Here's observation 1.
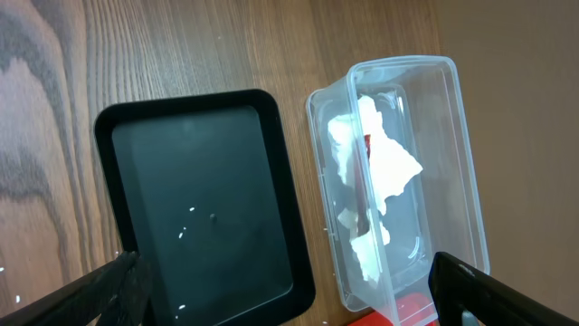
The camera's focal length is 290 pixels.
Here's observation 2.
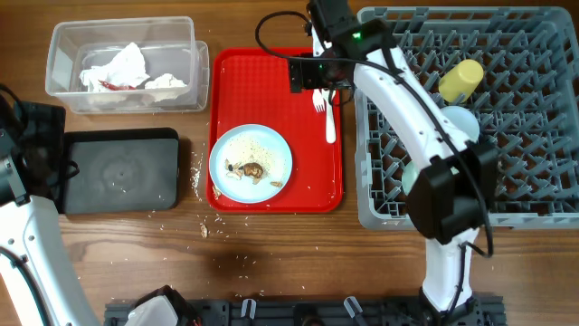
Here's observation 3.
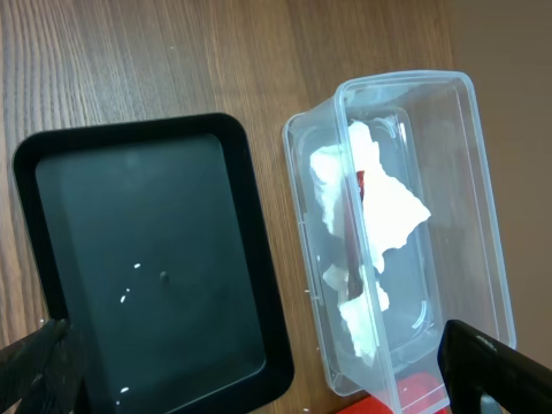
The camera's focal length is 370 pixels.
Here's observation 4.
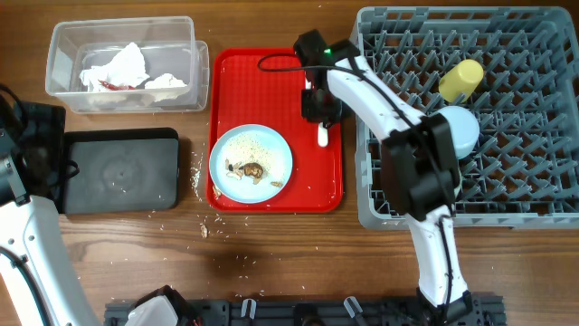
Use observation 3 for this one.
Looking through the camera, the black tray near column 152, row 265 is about thirty-four centimetres away.
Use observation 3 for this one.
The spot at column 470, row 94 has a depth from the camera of forty centimetres.
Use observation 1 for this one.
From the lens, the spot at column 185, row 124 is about thirty-four centimetres away.
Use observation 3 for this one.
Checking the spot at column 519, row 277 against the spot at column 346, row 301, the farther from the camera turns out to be the spot at column 519, row 277.
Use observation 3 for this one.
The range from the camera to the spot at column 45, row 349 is eight centimetres.
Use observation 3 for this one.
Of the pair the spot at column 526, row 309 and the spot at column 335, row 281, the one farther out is the spot at column 526, row 309.
